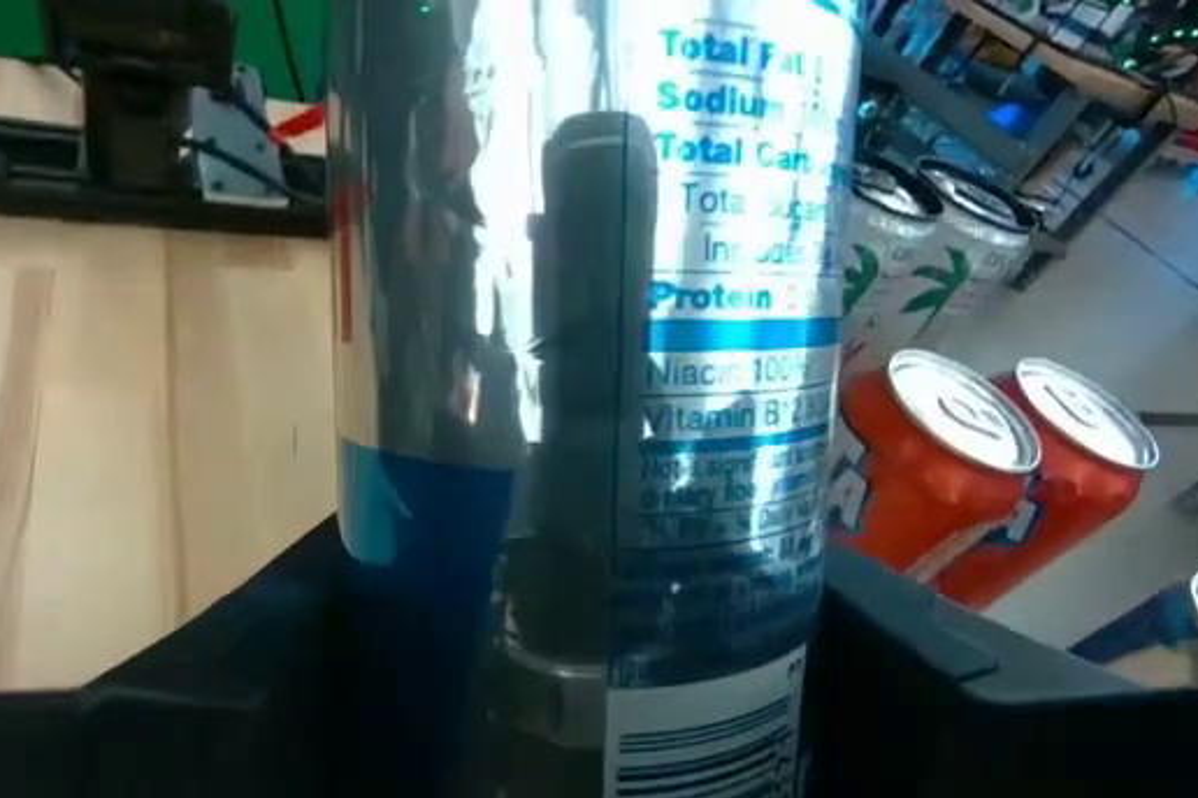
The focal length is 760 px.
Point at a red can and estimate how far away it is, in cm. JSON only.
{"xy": [1099, 448], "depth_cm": 25.8}
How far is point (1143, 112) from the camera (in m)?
2.536
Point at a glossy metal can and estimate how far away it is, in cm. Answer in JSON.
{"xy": [588, 149], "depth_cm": 6.3}
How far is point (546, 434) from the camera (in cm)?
6.6
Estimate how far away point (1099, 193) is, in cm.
302.6
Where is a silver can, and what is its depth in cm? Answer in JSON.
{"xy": [985, 230], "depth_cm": 29.2}
